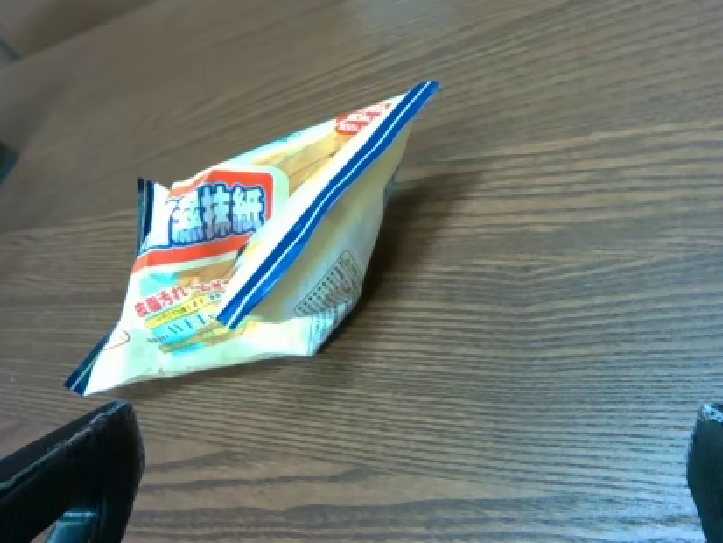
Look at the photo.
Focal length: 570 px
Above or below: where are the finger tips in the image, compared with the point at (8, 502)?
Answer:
above
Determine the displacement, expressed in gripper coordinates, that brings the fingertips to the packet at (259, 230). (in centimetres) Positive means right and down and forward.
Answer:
-6.6, 3.3, 15.0
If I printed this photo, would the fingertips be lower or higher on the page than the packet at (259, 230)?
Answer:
lower
